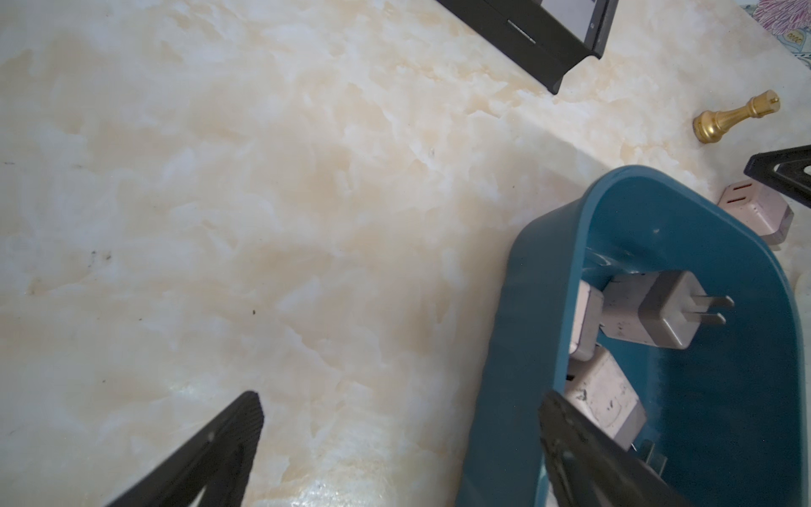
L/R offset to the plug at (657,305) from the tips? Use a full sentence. The left/right displacement of the plug at (657,305) relative to the tool tip is 5.1 in to the right.
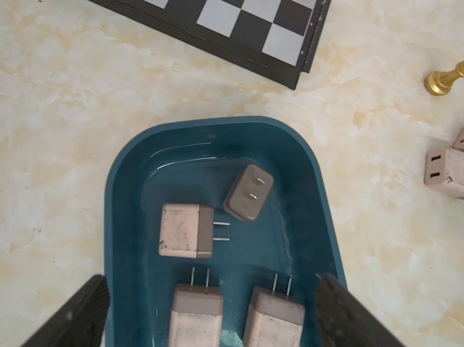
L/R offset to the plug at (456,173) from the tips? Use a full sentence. The left/right displacement of the plug at (456,173) relative to the tool tip is 9.5 in to the right.
